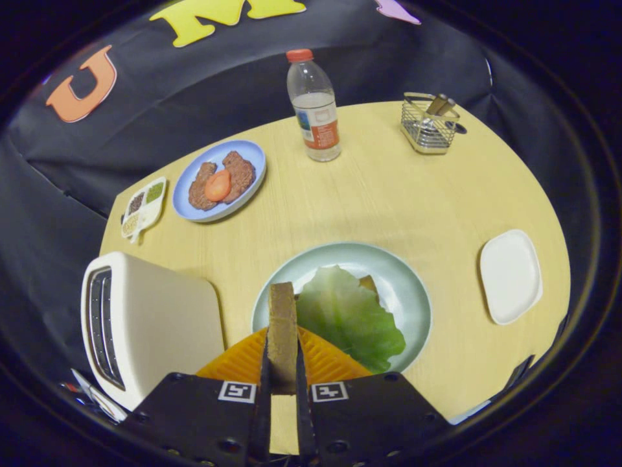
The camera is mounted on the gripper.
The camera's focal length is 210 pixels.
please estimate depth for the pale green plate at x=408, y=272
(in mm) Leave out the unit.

217

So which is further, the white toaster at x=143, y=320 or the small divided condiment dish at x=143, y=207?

small divided condiment dish

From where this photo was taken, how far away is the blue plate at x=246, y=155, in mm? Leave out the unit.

376

